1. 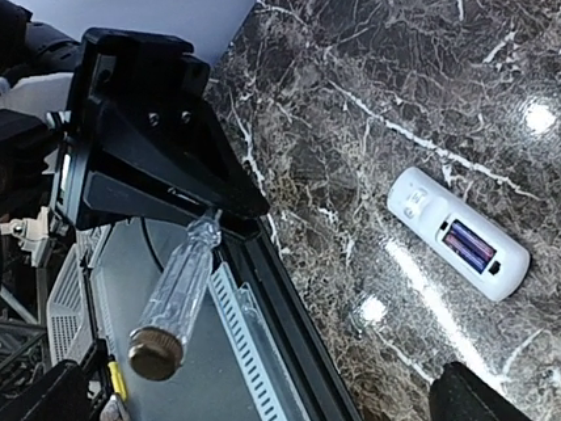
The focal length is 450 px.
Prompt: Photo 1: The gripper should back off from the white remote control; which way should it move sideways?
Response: Left

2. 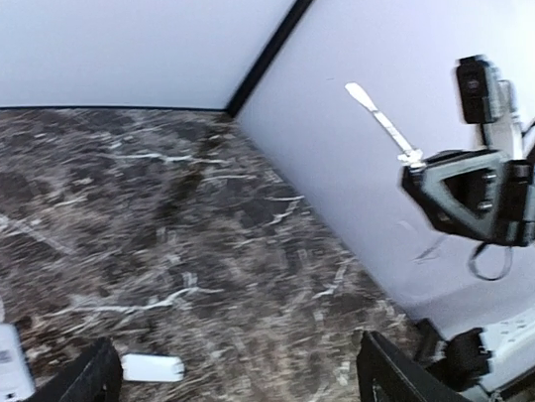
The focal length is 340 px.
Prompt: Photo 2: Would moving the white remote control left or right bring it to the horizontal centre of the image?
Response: Right

